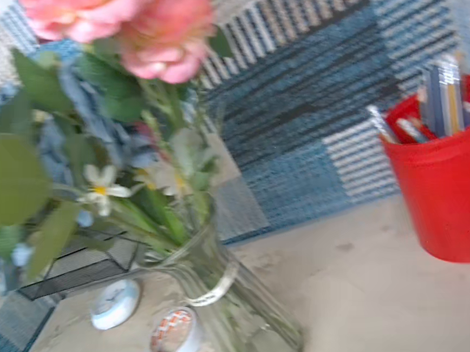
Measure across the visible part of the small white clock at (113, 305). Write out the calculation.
True size ≈ 11.6 cm
Edges: (93, 326), (137, 282)
Apparent size = √((137 − 93)² + (326 − 282)²) = 62 px
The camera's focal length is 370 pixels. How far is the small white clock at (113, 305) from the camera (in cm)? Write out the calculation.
Depth = focal length × true size / apparent size = 370 × 11.6 / 62 = 69.2 cm
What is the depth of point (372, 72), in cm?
47.6
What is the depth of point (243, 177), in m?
0.63
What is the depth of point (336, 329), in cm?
43.4
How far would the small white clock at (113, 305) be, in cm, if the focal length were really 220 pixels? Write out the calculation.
Depth = focal length × true size / apparent size = 220 × 11.6 / 62 = 41.2 cm
